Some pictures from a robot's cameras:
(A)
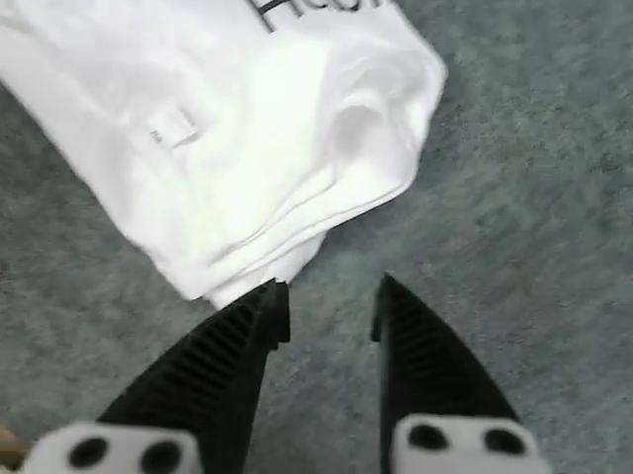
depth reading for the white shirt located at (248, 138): 0.206 m
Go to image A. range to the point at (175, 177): 0.209 m
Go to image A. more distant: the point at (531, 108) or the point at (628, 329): the point at (628, 329)
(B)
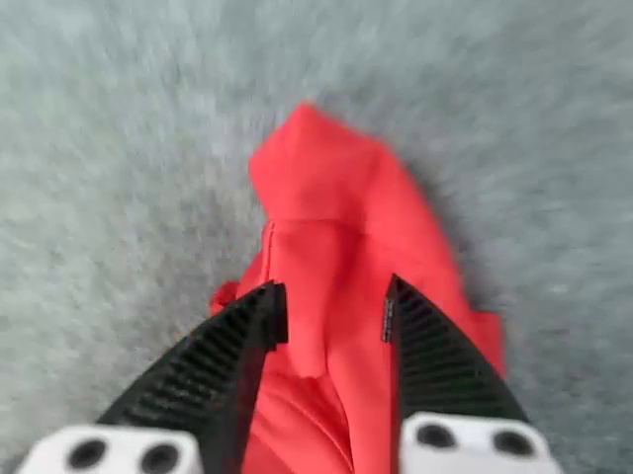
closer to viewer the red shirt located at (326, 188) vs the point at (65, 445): the point at (65, 445)
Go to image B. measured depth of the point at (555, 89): 0.201 m
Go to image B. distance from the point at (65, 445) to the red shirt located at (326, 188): 0.131 m
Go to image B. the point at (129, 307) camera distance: 0.222 m
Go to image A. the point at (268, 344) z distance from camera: 0.122 m
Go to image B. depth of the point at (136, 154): 0.217 m
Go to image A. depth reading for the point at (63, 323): 0.234 m
